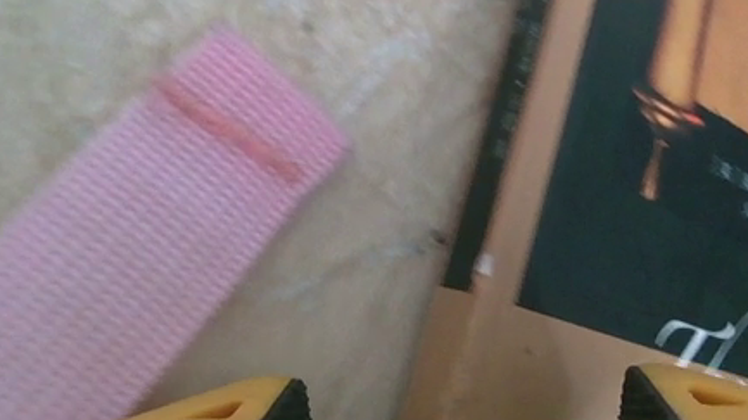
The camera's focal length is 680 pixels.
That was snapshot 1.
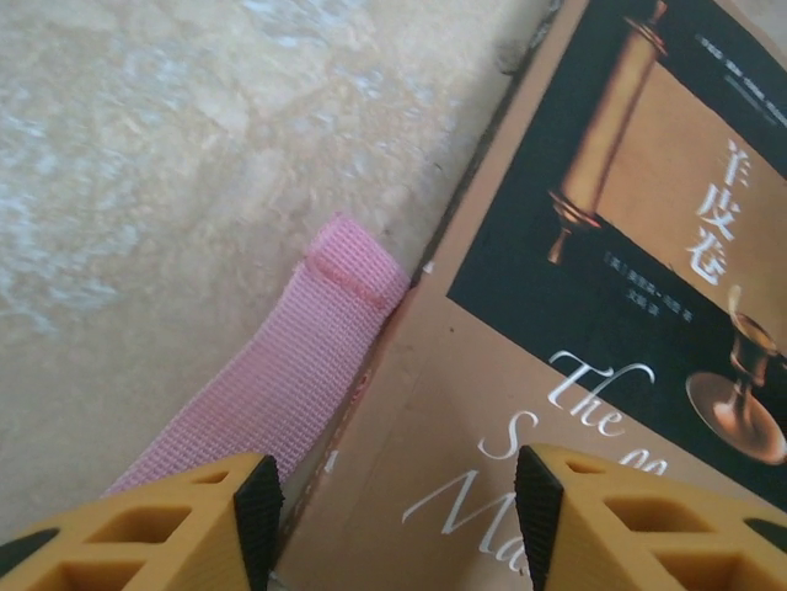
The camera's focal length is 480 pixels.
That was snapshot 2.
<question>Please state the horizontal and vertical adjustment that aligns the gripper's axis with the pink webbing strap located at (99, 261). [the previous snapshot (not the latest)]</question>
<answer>Left: 46 millimetres, then up: 22 millimetres</answer>
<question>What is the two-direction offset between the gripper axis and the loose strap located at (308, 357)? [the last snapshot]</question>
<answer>Left: 18 millimetres, then up: 14 millimetres</answer>
